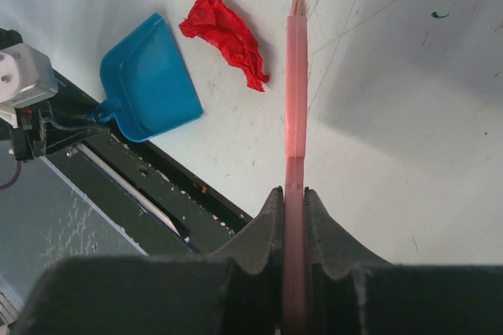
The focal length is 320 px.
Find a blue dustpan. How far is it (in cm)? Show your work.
Position in the image: (151, 102)
Opposite edges: (118, 44), (157, 134)
Apparent size = sqrt((157 - 118)**2 + (134 - 44)**2) = 98 px
True size ~ 12.0 cm
Distance = focal length * true size / apparent size = 320 * 12.0 / 98 = 39.2 cm
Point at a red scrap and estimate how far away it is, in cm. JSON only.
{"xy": [214, 23], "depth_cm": 31.1}
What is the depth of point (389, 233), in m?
0.289
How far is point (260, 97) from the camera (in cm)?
32.3
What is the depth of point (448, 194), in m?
0.262
